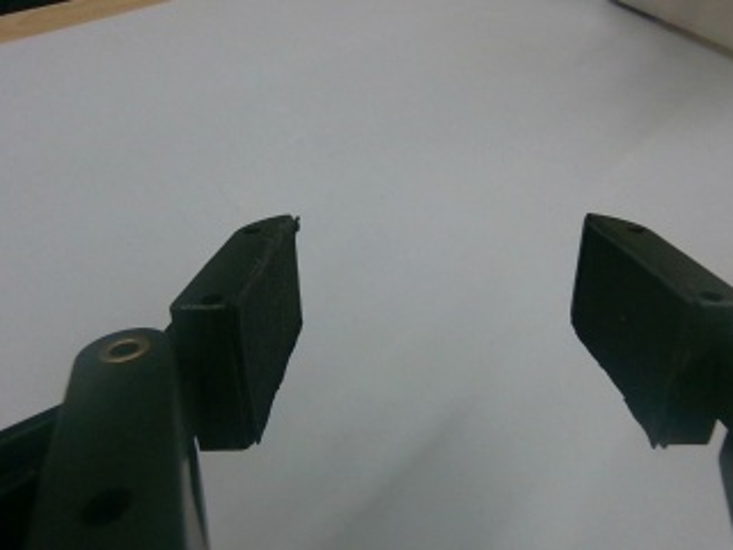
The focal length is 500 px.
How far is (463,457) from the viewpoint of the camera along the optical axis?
0.494 feet

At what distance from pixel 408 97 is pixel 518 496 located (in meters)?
0.21

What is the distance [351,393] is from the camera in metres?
0.16

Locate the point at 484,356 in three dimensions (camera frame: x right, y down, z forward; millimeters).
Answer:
(42, 29, 173)

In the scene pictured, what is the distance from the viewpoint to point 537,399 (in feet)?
0.53

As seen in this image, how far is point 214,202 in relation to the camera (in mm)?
213

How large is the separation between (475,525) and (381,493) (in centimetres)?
2.8

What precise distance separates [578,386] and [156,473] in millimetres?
148

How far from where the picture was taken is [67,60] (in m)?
0.27

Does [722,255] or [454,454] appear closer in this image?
[454,454]

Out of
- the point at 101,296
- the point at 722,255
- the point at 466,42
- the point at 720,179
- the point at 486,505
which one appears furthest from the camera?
the point at 466,42

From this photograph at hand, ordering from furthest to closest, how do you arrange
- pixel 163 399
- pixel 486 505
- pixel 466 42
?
1. pixel 466 42
2. pixel 486 505
3. pixel 163 399

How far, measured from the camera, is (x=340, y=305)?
0.602ft

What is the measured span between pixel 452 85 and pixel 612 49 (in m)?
0.14

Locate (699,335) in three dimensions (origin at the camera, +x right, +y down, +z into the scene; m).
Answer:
(0.050, 0.009, 0.070)

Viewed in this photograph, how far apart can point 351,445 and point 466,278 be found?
0.262ft

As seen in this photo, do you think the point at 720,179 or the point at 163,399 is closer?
the point at 163,399

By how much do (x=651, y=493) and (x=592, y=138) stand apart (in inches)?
7.34

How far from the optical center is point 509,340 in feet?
0.58

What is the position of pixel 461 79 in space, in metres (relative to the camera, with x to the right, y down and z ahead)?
(0.057, -0.116, 0.290)

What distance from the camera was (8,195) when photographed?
20.9 centimetres

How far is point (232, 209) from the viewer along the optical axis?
0.21 m

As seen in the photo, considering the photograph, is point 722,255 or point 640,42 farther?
point 640,42
